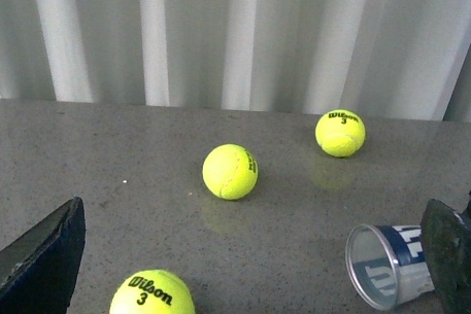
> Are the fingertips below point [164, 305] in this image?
no
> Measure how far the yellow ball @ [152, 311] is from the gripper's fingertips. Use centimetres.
approximately 24.7 cm
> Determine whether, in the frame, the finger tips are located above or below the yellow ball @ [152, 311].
above
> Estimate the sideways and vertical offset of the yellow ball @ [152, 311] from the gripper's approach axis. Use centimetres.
left by 5.4 cm and down by 20.6 cm
